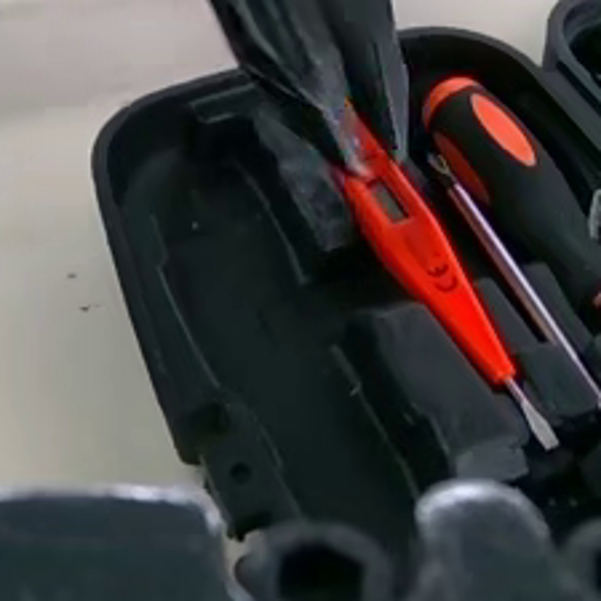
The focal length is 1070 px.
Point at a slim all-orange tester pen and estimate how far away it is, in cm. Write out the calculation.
Position in the image: (426, 252)
Opposite edges: (358, 168), (555, 444)
Apparent span = √((555 − 358)² + (444 − 168)²) = 339 px
Actual span ≈ 8.3 cm
Depth = focal length × actual span ÷ apparent span = 1070 × 8.3 ÷ 339 = 26.2 cm
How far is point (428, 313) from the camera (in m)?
0.259
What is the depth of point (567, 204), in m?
0.285
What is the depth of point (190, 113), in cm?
30.1
